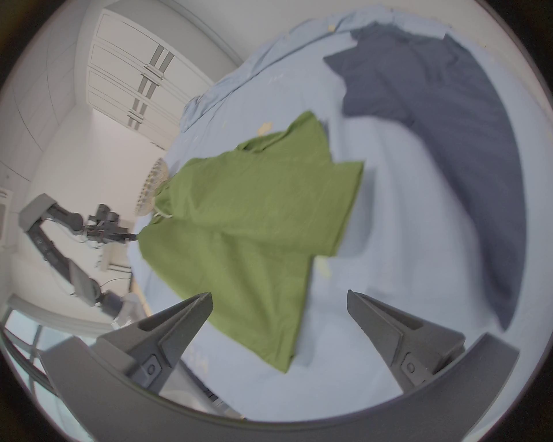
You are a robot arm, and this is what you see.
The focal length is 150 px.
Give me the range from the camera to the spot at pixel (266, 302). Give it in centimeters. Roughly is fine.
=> 13 cm
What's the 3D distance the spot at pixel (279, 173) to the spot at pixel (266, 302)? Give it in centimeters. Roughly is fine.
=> 13 cm
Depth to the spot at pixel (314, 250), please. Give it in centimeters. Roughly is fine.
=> 11 cm
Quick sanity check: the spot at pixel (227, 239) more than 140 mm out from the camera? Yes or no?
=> yes
